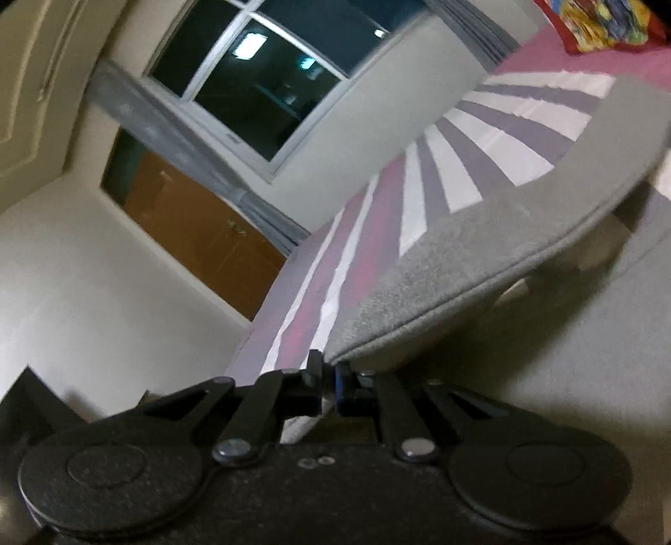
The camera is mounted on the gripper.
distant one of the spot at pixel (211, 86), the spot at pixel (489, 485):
the spot at pixel (211, 86)
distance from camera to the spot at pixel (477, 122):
0.67 metres
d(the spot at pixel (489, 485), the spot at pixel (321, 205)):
2.23 metres
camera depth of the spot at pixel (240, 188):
2.07 metres
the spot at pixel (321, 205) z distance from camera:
2.18 metres
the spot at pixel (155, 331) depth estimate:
2.10 metres
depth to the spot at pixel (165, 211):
2.34 metres
